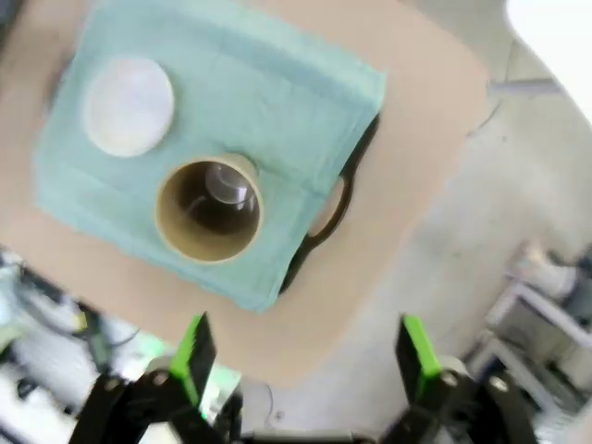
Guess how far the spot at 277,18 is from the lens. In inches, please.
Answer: 13.9 inches
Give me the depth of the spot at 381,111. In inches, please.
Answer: 15.7 inches
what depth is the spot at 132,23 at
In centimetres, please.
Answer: 32.4 centimetres
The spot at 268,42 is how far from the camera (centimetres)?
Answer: 33.8 centimetres
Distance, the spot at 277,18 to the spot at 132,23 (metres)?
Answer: 0.182 metres
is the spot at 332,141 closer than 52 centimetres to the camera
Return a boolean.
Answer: True
